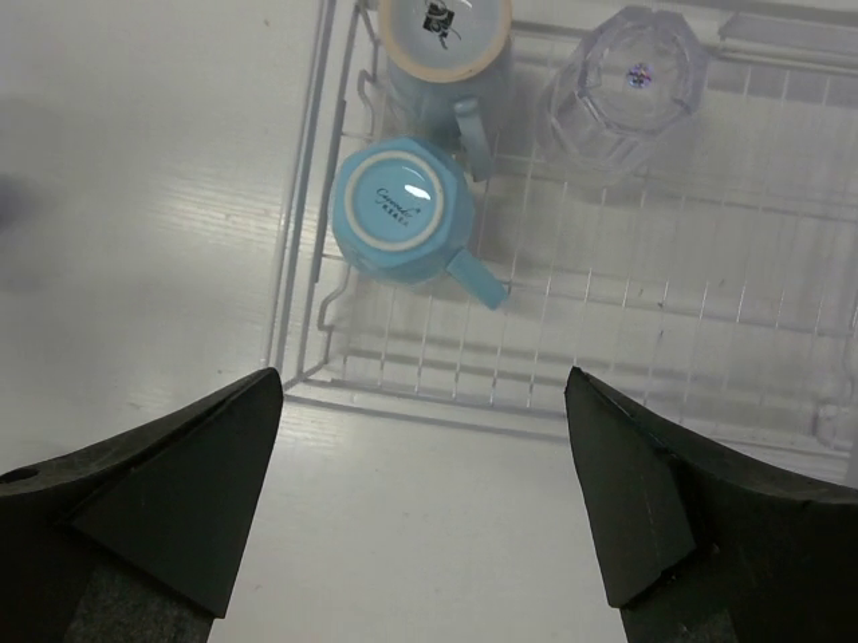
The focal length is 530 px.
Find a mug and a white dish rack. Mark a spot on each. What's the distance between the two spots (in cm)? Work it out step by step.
Mug: at (404, 204), depth ≈ 24.9 cm
White dish rack: at (695, 281), depth ≈ 39.9 cm
Gap across the image ≈ 21.3 cm
Depth gap = 39.9 - 24.9 = 15.0 cm
Straight-line distance = √(gap across the image² + depth gap²) = √(21.3² + 15.0²) = 26.1 cm
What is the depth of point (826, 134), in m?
0.389
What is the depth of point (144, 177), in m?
0.407
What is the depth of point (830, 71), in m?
0.386
